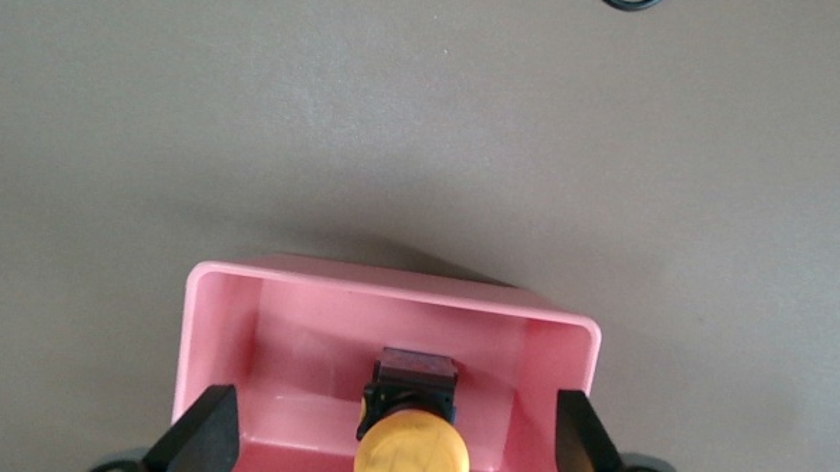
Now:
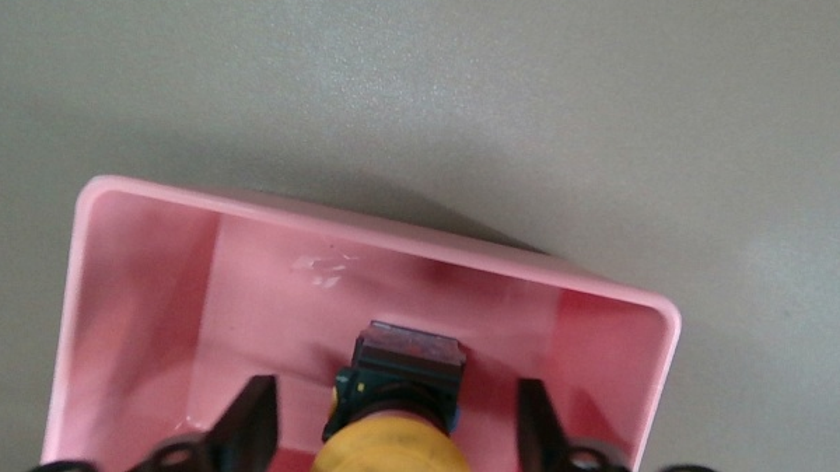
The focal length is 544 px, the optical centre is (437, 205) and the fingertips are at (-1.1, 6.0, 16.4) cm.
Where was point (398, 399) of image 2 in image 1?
[411, 403]
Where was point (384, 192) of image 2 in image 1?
[386, 246]
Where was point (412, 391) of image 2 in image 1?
[420, 396]
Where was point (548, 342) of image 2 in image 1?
[517, 354]
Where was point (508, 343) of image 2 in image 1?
[488, 357]
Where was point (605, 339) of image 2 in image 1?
[557, 351]
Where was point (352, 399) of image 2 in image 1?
[376, 406]
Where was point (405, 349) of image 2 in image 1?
[412, 367]
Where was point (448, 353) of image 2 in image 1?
[444, 368]
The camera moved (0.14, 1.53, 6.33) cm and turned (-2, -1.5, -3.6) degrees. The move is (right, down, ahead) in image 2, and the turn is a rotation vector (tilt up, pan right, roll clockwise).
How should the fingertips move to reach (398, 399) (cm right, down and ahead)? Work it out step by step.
Same point in image 1: (411, 403)
Lens distortion: small
With the camera's turn undone = (411, 403) rotated by (2, 1.5, 3.6) degrees = (414, 380)
Shift in y = 380 − 399 = -19 px
Pixels from centre = 380 − 205 = 175 px
Depth = (focal length × move down − pixels from centre × move ahead) / shift = (544 × 1.53 − 175 × 6.33) / (-19) = (832.32 − 1107.75) / (-19) = -275.43 / (-19) = 14.5 cm
Right of the camera = (x − centre x) × depth / focal length = (398 − 437) × 14.5 / 544 = -1.0 cm
Down from the camera = (y − centre y) × depth / focal length = (399 − 205) × 14.5 / 544 = 5.2 cm
Offset = (right, down, depth) − fingertips = (-1.0, 5.2, 14.5) − (-1.1, 6.0, 16.4) = (0.1, -0.8, -1.9) cm
Would the fingertips close on that exact spot? yes
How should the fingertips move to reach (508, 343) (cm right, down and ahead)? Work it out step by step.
Same point in image 1: (488, 357)
Lens distortion: small, but the parallax is too slight for a reliable depth
Estimated depth ≈ 20.4 cm
Right of the camera = (x − centre x) × depth / focal length = (508 − 437) × 20.4 / 544 = 2.7 cm
Down from the camera = (y − centre y) × depth / focal length = (343 − 205) × 20.4 / 544 = 5.2 cm
Offset = (right, down, depth) − fingertips = (2.7, 5.2, 20.4) − (-1.1, 6.0, 16.4) = (3.8, -0.8, 4.0) cm
Would the fingertips close on that exact spot? no
